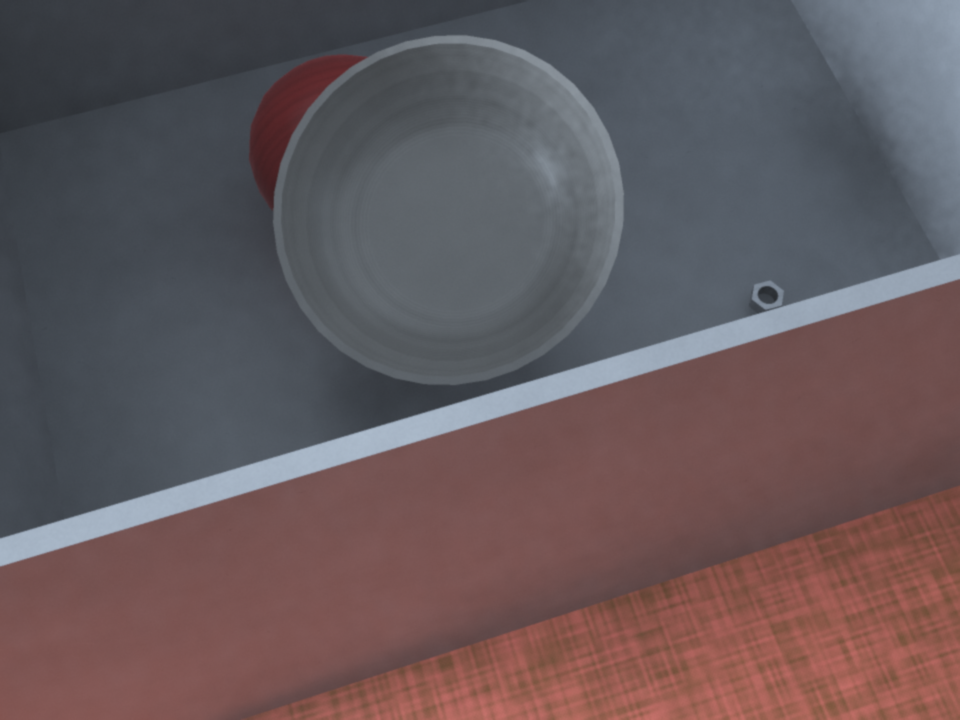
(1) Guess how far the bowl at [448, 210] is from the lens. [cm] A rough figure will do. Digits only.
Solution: 44
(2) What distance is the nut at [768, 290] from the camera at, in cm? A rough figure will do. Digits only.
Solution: 49
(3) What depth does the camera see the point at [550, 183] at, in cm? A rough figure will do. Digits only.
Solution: 44
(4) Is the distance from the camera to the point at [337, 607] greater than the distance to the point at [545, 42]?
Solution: no
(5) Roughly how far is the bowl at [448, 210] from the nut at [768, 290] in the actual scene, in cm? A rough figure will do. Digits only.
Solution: 15
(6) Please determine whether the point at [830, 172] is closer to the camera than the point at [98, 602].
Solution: no
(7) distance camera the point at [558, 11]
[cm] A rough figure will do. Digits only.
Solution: 57
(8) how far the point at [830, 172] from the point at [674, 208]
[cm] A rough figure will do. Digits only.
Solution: 8
